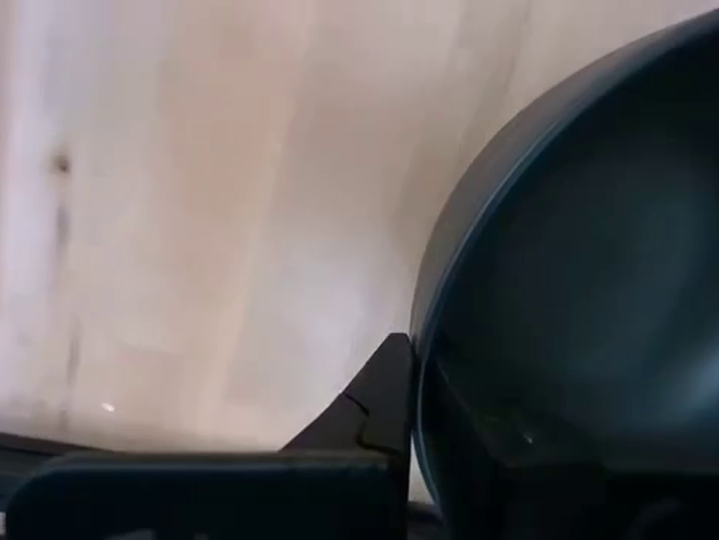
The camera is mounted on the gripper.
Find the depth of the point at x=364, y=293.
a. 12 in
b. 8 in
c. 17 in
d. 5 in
b
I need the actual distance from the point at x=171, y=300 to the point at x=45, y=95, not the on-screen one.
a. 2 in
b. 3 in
b
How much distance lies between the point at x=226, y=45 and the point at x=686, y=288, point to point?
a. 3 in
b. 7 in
b
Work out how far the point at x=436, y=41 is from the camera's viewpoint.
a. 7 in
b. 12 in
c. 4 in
a
